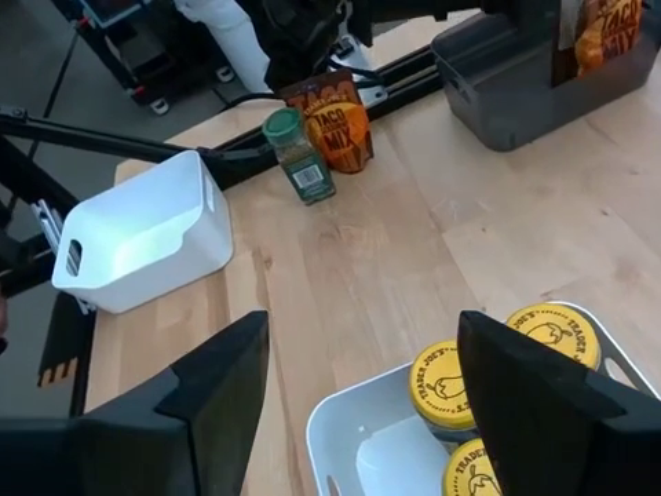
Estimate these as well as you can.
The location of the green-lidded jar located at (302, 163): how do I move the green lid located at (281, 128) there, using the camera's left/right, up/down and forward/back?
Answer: right by 2.0 centimeters, down by 2.9 centimeters, forward by 2.8 centimeters
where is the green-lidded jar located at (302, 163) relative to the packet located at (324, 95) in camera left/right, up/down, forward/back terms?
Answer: left by 2.3 centimeters, down by 6.9 centimeters, forward by 1.0 centimeters
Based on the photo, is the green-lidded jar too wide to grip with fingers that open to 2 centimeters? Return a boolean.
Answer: true
